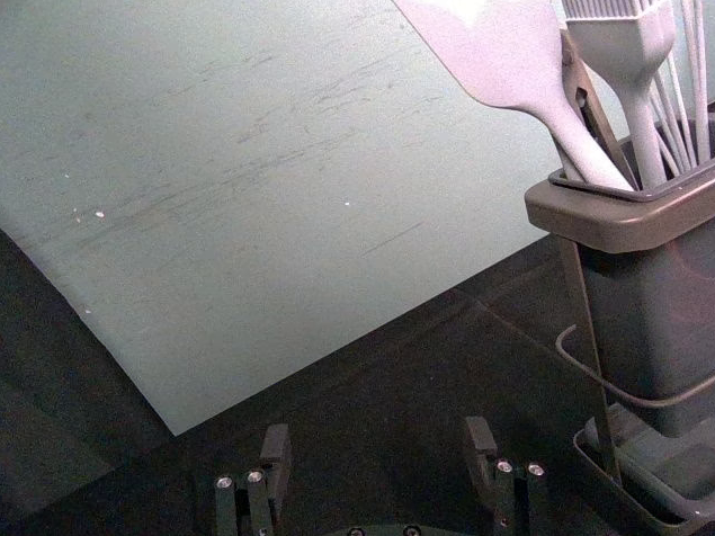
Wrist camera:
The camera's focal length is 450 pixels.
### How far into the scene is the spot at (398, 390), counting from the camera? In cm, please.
35.7 centimeters.

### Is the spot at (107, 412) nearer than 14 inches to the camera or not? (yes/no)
No.

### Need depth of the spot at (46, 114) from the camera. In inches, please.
21.3 inches.

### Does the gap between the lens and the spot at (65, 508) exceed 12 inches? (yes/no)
Yes.

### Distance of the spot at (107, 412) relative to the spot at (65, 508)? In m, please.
0.253 meters.

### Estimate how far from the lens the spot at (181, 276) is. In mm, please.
656 millimeters.

